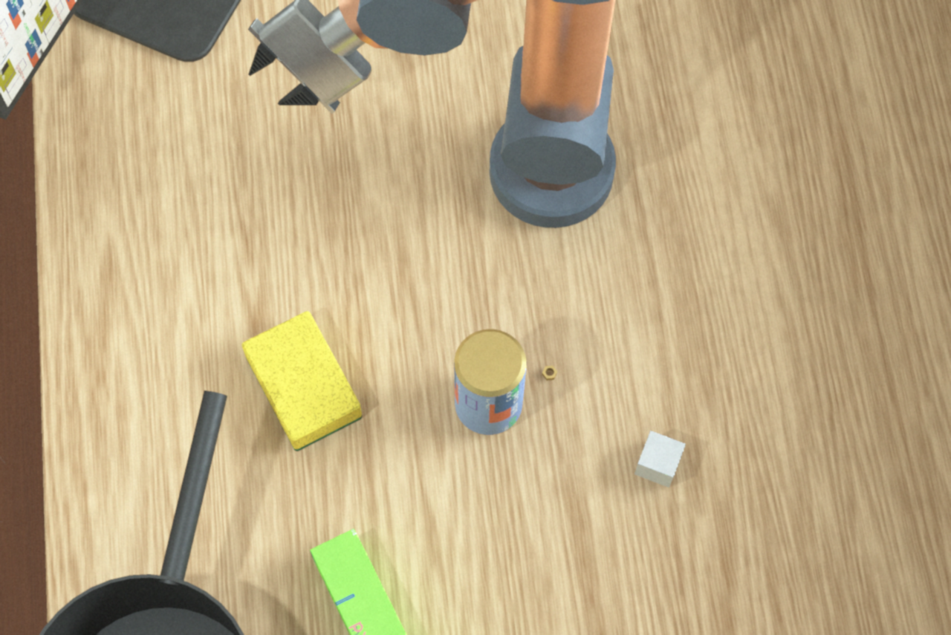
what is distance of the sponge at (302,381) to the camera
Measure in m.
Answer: Approx. 1.62 m
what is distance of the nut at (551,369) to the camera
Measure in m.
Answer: Approx. 1.66 m
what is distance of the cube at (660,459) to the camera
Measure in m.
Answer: Approx. 1.59 m
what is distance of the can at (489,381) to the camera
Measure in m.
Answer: Approx. 1.53 m
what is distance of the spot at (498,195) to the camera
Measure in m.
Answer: Approx. 1.71 m
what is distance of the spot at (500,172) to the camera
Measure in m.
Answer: Approx. 1.70 m
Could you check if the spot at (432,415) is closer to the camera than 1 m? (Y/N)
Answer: N
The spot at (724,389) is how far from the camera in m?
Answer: Approx. 1.65 m
